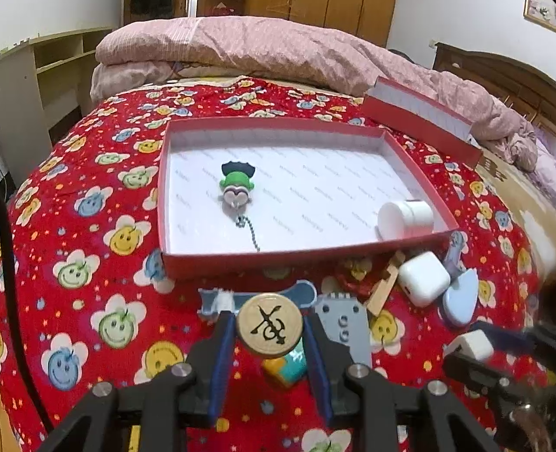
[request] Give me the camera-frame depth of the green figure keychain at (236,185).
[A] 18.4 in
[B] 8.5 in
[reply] [B]
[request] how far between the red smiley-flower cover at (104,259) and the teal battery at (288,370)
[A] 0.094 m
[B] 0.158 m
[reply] [B]
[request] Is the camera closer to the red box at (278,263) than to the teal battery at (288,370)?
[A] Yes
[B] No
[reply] [B]
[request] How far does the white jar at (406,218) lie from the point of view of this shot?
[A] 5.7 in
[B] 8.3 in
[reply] [B]
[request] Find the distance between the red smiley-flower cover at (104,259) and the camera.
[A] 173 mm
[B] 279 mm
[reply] [A]
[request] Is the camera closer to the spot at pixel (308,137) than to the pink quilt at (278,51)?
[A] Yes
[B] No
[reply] [A]
